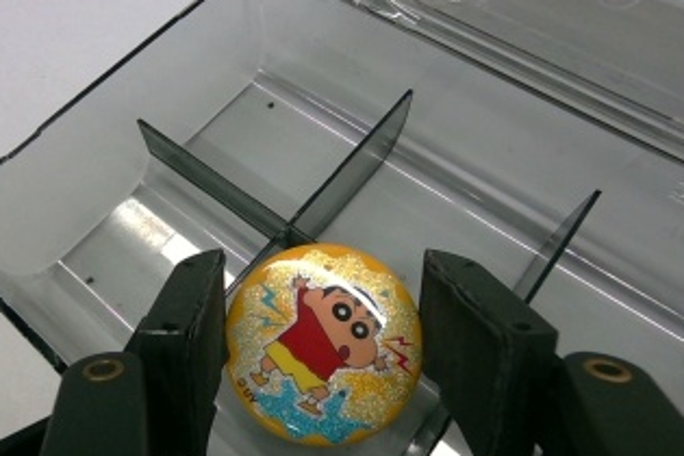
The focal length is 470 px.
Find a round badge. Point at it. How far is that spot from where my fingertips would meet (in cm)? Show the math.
Where the fingertips would meet: pixel (318, 283), depth ≈ 11.2 cm
Round badge: pixel (324, 337), depth ≈ 8.6 cm
Ahead = object depth - fingertip depth = 8.6 - 11.2 = -2.6 cm
Right of the fingertips ≈ -0.1 cm
Down from the fingertips ≈ 0.8 cm
Straight-line distance = √(ahead² + right² + down²) = √((-2.6)² + (-0.1)² + 0.8²) = 2.7 cm
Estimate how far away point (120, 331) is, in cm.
14.1
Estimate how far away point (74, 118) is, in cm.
12.5
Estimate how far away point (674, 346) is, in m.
0.128
